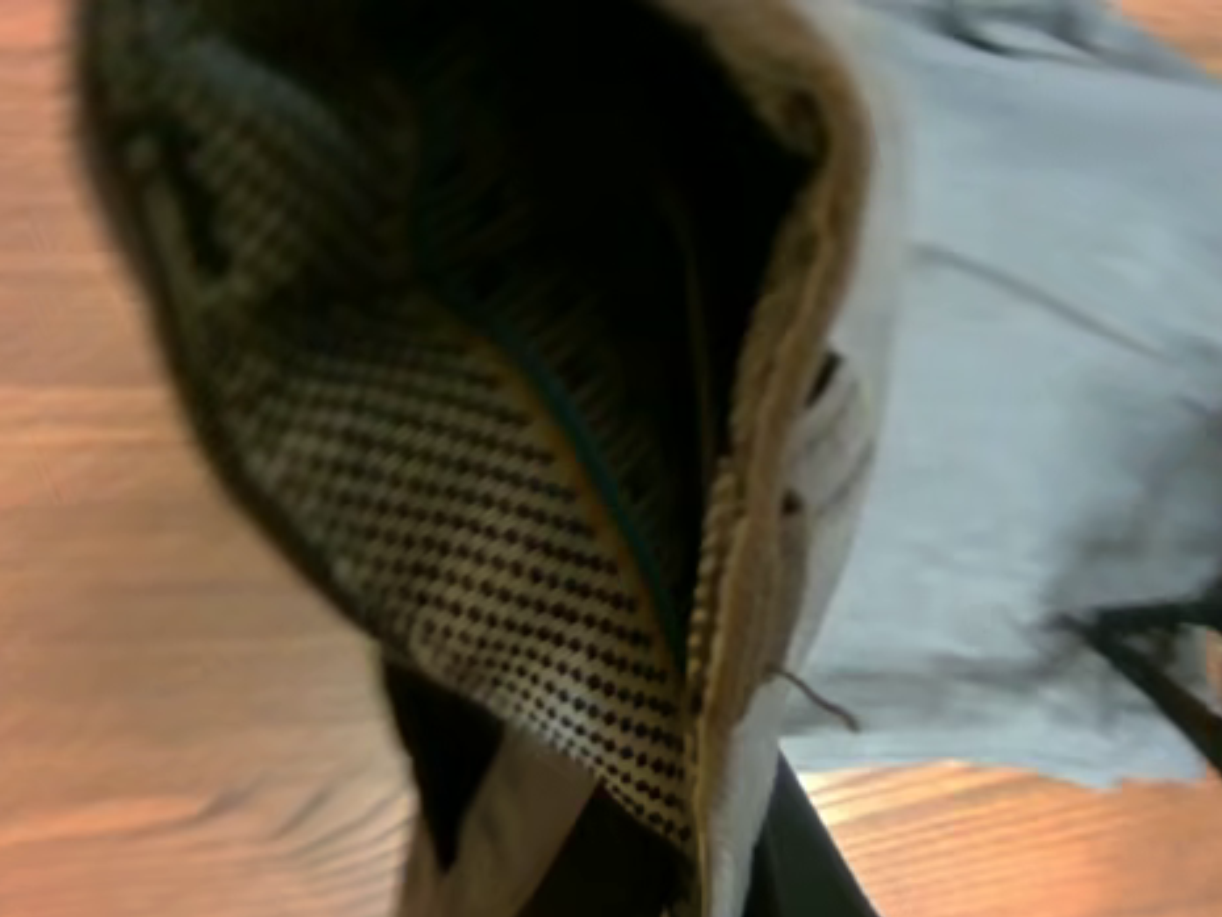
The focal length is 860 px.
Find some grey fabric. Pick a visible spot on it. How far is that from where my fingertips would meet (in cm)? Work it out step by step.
Where the fingertips would meet: pixel (697, 776), depth: about 9.5 cm
Grey fabric: pixel (1160, 224), depth: about 33.1 cm
Forward = object depth - fingertip depth = 33.1 - 9.5 = 23.6 cm
Right of the fingertips: about 17.8 cm
Down from the fingertips: about -13.1 cm
Distance = sqrt(forward^2 + right^2 + down^2) = sqrt(23.6^2 + 17.8^2 + (-13.1)^2) = 32.3 cm
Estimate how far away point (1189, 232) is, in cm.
33.3
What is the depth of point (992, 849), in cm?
40.3
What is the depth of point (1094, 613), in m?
0.37
